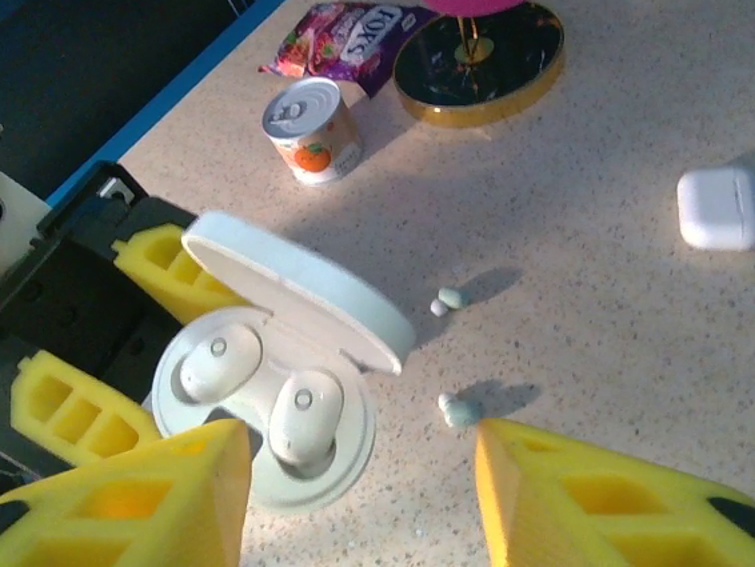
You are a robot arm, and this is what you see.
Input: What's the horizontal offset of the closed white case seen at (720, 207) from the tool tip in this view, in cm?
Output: right 22.0 centimeters
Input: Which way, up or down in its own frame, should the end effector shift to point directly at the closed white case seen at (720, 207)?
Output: down
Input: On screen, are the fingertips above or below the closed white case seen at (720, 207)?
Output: below
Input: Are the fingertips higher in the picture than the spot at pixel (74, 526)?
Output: yes
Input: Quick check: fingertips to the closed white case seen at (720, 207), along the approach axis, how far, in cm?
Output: 22.6 centimeters
